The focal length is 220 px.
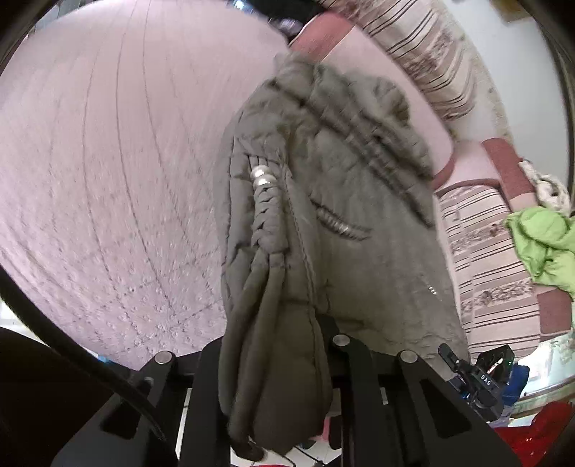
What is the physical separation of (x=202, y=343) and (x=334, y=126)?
28.6cm

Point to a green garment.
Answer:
(543, 244)

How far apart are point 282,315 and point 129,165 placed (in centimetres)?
14.6

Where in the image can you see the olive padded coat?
[323,201]

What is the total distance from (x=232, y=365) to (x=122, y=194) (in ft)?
0.43

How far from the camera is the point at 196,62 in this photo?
0.20m

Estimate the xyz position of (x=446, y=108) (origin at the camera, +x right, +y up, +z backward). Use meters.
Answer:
(0.618, 0.510, -0.571)

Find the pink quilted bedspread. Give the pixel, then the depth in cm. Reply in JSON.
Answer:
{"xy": [108, 180], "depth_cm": 11.1}

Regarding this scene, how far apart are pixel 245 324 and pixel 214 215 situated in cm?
10.5

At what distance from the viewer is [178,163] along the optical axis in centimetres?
15.1

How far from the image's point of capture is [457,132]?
79.1 cm

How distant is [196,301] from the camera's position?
132mm

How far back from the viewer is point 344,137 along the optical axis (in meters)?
0.27

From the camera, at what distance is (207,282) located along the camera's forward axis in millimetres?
142

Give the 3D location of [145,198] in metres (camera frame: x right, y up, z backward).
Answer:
(-0.097, 0.029, -0.128)

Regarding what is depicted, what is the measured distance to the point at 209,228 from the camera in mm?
154

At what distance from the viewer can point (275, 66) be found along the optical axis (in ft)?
1.07

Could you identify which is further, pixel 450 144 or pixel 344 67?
pixel 450 144

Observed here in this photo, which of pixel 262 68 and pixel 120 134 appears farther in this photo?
pixel 262 68

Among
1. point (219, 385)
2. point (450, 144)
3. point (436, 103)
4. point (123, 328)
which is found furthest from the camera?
point (450, 144)
